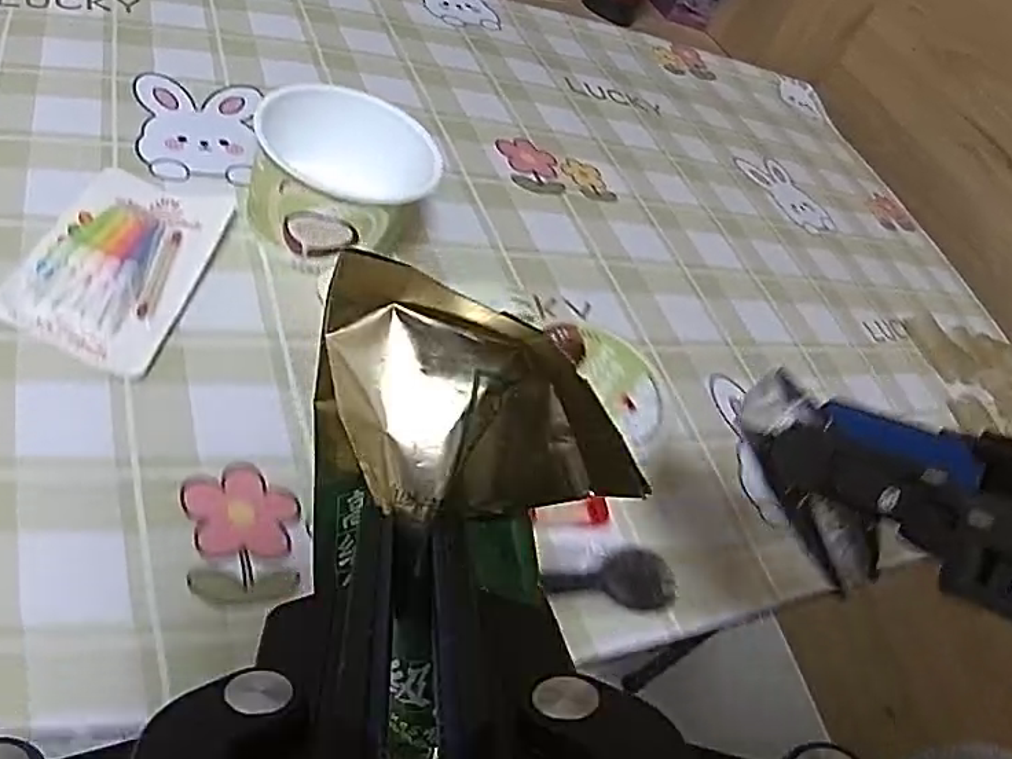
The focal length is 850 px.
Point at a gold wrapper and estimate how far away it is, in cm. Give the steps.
Position in the image: (446, 399)
Opposite edges: (421, 520), (519, 322)
Apparent size = √((519 − 421)² + (520 − 322)²) = 221 px
Real size ≈ 3.2 cm
Depth = focal length × real size ÷ apparent size = 850 × 3.2 ÷ 221 = 12.3 cm
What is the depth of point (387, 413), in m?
0.119
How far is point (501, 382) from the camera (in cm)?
12.2
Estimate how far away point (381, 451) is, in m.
0.118
